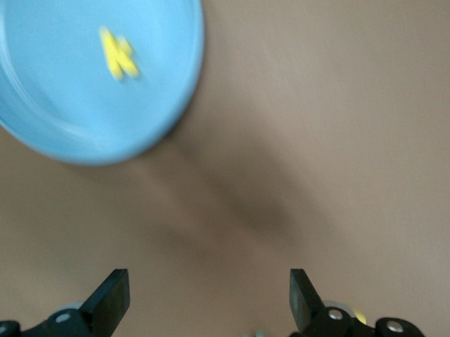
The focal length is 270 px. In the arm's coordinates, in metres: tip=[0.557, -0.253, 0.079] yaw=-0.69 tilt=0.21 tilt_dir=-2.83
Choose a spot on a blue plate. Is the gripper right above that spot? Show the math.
Blue plate: at (75, 102)
Spot straight below the gripper: (226, 215)
Gap right in the picture: about -0.124 m
Gap up in the picture: about 0.102 m
Picture right, in the arm's axes = (cos(yaw), sin(yaw)) = (cos(-0.69), sin(-0.69)) = (0.771, -0.637)
Picture up, in the arm's axes = (-sin(yaw), cos(yaw)) = (0.637, 0.771)
Move = gap right * picture right + gap up * picture up = -0.124 * (0.771, -0.637) + 0.102 * (0.637, 0.771) = (-0.031, 0.158) m
Goal = tip + move = (0.557, -0.253) + (-0.031, 0.158) = (0.526, -0.095) m
Distance to move = sqrt((-0.031)^2 + 0.158^2) = 0.161 m
Lined up (within 0.02 m)? 0.161 >= 0.02, so no
